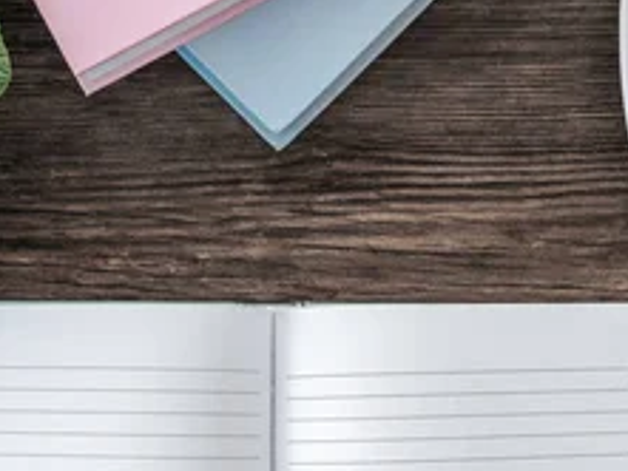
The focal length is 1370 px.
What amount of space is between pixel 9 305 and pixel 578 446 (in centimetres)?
28

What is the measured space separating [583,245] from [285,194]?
15 cm

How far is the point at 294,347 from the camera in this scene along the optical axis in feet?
2.10

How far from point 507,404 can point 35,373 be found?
22 centimetres

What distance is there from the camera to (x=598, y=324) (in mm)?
648

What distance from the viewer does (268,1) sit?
66 centimetres

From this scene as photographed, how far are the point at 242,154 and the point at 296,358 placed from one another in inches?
4.2

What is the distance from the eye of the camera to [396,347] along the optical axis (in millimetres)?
635

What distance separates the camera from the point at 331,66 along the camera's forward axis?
65cm

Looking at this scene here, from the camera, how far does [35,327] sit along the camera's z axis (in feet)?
2.08

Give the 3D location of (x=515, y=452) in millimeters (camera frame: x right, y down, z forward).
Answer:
(95, 102, 641)

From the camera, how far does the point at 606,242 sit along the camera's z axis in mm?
672

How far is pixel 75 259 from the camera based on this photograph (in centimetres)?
67

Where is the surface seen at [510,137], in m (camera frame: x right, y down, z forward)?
(0.10, -0.05, 0.68)

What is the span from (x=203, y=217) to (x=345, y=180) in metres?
0.07

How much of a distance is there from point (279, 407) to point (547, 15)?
232 mm

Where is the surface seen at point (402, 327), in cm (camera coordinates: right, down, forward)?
(4, 4, 64)

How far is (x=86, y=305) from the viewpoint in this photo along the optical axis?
64 cm
